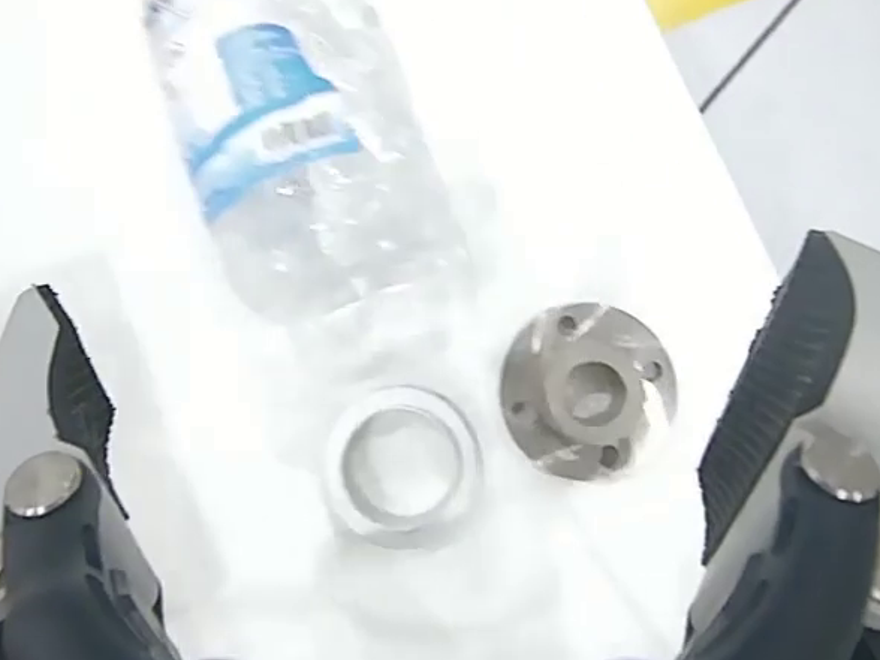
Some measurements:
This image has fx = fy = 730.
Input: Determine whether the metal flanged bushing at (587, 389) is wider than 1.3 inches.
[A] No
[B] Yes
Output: B
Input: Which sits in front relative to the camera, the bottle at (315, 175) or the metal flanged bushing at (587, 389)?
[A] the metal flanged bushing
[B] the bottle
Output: B
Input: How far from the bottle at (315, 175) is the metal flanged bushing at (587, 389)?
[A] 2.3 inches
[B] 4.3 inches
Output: B
